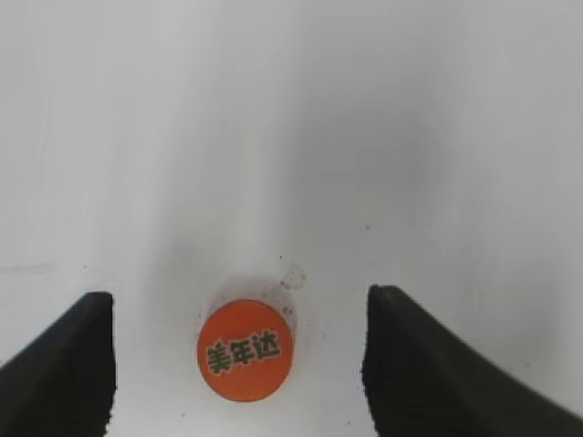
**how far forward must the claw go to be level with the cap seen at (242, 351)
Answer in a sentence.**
For the fingertips to be even with the cap seen at (242, 351), the arm must advance 2.4 cm.

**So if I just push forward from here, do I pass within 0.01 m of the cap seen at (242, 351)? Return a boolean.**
False

